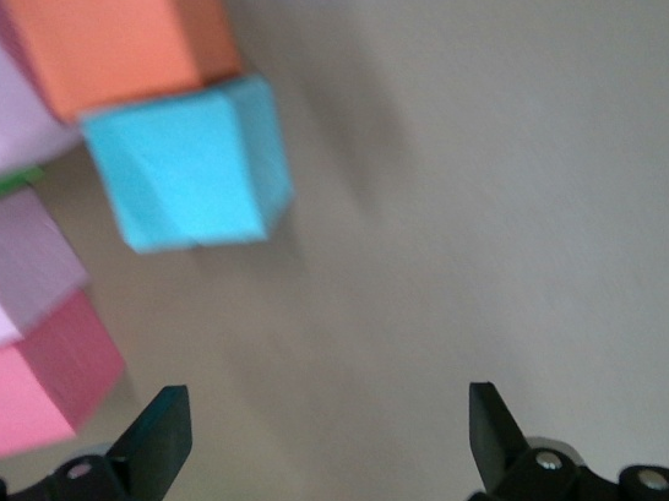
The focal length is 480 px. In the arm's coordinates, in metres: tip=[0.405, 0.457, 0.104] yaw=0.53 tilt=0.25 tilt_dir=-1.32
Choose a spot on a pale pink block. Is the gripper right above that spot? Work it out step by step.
Pale pink block: at (14, 134)
Spot straight below the gripper: (354, 256)
Offset right in the image ≈ -0.129 m
Offset up in the image ≈ 0.079 m
Image right, in the arm's axes = (cos(yaw), sin(yaw)) = (cos(0.53), sin(0.53)) = (0.863, 0.506)
Image up, in the arm's axes = (-sin(yaw), cos(yaw)) = (-0.506, 0.863)
Move = offset right × image right + offset up × image up = -0.129 × (0.863, 0.506) + 0.079 × (-0.506, 0.863) = (-0.151, 0.003) m
New position = tip + move = (0.405, 0.457) + (-0.151, 0.003) = (0.254, 0.460) m
Distance to move = √((-0.151)² + 0.003²) = 0.151 m
Lined up (within 0.02 m)? 0.151 ≥ 0.02, so no
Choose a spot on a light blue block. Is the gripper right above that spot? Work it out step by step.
Light blue block: at (191, 164)
Spot straight below the gripper: (354, 256)
Offset right in the image ≈ -0.056 m
Offset up in the image ≈ 0.069 m
Image right, in the arm's axes = (cos(yaw), sin(yaw)) = (cos(0.53), sin(0.53)) = (0.863, 0.506)
Image up, in the arm's axes = (-sin(yaw), cos(yaw)) = (-0.506, 0.863)
Move = offset right × image right + offset up × image up = -0.056 × (0.863, 0.506) + 0.069 × (-0.506, 0.863) = (-0.083, 0.031) m
New position = tip + move = (0.405, 0.457) + (-0.083, 0.031) = (0.322, 0.488) m
Distance to move = √((-0.083)² + 0.031²) = 0.089 m
Lined up (within 0.02 m)? 0.089 ≥ 0.02, so no
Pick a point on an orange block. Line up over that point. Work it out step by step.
Orange block: at (118, 11)
Spot straight below the gripper: (354, 256)
Offset right in the image ≈ -0.077 m
Offset up in the image ≈ 0.123 m
Image right, in the arm's axes = (cos(yaw), sin(yaw)) = (cos(0.53), sin(0.53)) = (0.863, 0.506)
Image up, in the arm's axes = (-sin(yaw), cos(yaw)) = (-0.506, 0.863)
Move = offset right × image right + offset up × image up = -0.077 × (0.863, 0.506) + 0.123 × (-0.506, 0.863) = (-0.129, 0.067) m
New position = tip + move = (0.405, 0.457) + (-0.129, 0.067) = (0.276, 0.524) m
Distance to move = √((-0.129)² + 0.067²) = 0.145 m
Lined up before the move (within 0.02 m)? 0.145 ≥ 0.02, so no
